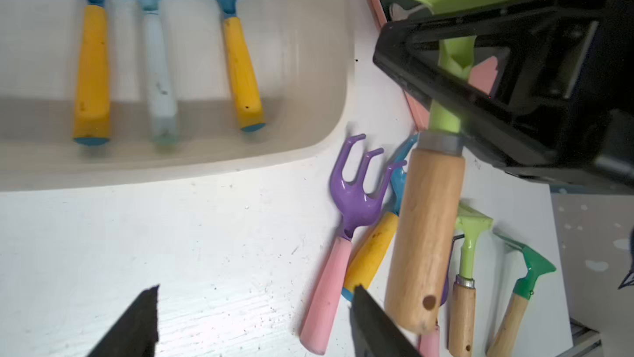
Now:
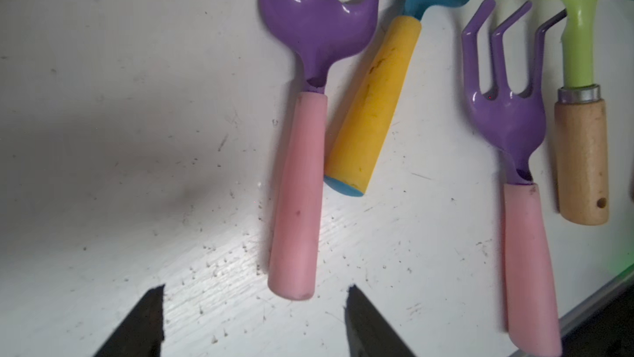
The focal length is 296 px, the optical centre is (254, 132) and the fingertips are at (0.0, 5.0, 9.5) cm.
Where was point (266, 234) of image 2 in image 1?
[302, 311]
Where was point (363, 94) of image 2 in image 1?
[368, 248]
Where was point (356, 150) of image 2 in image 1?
[360, 277]
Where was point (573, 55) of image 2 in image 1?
[464, 260]
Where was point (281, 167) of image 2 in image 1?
[321, 274]
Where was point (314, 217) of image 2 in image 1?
[334, 308]
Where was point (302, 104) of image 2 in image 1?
[339, 242]
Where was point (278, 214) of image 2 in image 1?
[314, 301]
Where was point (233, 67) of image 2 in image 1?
[309, 211]
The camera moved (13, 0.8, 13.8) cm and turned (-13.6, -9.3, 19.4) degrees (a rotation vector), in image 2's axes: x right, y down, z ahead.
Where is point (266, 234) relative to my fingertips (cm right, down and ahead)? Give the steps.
Match in image 1: (302, 311)
Lens distortion: small
With the camera's turn undone = (302, 311) rotated by (13.6, 9.3, -19.4) degrees = (389, 202)
Shift in x = 389 - 266 = 123 px
Pixels from centre = 389 - 254 = 135 px
Depth = (focal length × move right - pixels from centre × move ahead) / shift = (296 × 13 - 135 × 13.8) / 123 = (3848 - 1863) / 123 = 1985 / 123 = 16.1 cm
Right of the camera ≈ 0.7 cm
Down from the camera ≈ 5.2 cm
Offset = (right, down, depth) - fingertips = (0.7, 5.2, 16.1) - (0.0, 5.0, 9.5) = (0.7, 0.2, 6.6) cm
Is that point where the fingertips would close? no
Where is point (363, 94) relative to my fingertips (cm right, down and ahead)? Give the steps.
Match in image 1: (368, 248)
Lens distortion: small
With the camera's turn undone = (368, 248) rotated by (13.6, 9.3, -19.4) degrees = (442, 127)
Shift in x = 442 - 363 = 79 px
Pixels from centre = 442 - 254 = 188 px
Depth = (focal length × move right - pixels from centre × move ahead) / shift = (296 × 13 - 188 × 13.8) / 79 = (3848 - 2594.4) / 79 = 1253.6 / 79 = 15.9 cm
Right of the camera = (x - centre x) × depth / focal length = (363 - 254) × 15.9 / 296 = 5.9 cm
Down from the camera = (y - centre y) × depth / focal length = (94 - 132) × 15.9 / 296 = -2.0 cm
Offset = (right, down, depth) - fingertips = (5.9, -2.0, 15.9) - (0.0, 5.0, 9.5) = (5.9, -7.0, 6.4) cm
Is that point where the fingertips would close? no
